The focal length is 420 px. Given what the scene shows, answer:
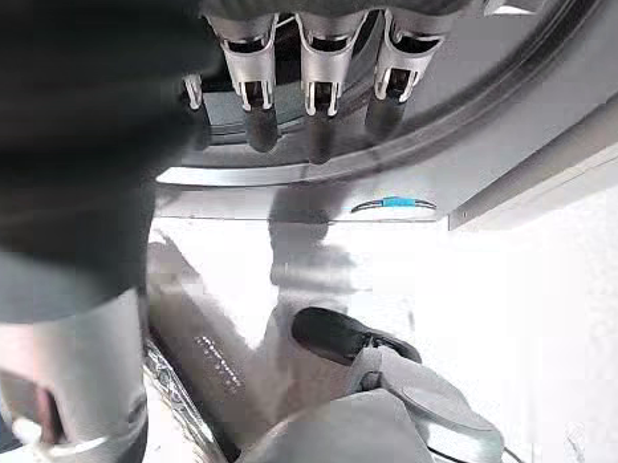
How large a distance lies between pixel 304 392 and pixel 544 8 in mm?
559

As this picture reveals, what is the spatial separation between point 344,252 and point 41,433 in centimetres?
57.9

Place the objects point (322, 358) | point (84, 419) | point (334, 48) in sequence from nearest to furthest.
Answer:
point (84, 419)
point (334, 48)
point (322, 358)

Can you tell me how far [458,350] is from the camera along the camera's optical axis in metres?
0.615

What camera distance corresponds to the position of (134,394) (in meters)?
0.082

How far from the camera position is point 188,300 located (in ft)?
2.071

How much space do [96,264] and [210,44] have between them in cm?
3.8

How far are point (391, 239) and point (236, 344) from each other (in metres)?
0.281

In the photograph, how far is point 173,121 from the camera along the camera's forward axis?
62mm

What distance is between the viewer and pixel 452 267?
631 millimetres

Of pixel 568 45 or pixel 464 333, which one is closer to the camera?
pixel 568 45

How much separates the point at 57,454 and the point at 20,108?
67 millimetres

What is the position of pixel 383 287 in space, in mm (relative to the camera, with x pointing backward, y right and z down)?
(-629, 109, 83)

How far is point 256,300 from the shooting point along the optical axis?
638 millimetres

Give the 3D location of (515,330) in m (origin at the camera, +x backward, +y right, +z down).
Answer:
(-0.612, 0.285, 0.140)

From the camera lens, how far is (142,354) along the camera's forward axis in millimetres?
81

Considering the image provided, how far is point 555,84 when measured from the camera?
0.658ft

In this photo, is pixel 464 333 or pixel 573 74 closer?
pixel 573 74

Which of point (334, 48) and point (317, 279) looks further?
point (317, 279)

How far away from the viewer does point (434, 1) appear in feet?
0.268

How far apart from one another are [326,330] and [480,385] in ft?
0.792

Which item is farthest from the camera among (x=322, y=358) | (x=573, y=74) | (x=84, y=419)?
(x=322, y=358)

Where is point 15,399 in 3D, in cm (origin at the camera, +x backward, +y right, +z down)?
(-6.9, -5.2, 3.0)
